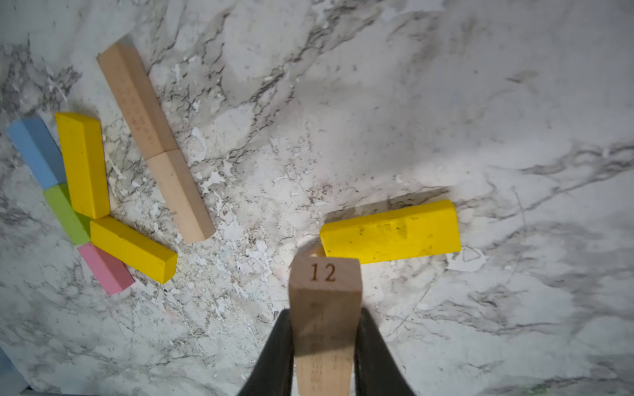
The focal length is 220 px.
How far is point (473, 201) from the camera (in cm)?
14.5
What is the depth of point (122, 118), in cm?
19.6
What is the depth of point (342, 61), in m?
0.14
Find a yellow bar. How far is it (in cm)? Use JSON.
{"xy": [115, 238], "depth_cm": 22.1}
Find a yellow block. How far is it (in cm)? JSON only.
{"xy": [414, 231], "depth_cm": 14.5}
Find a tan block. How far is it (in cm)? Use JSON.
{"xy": [168, 165], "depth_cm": 18.0}
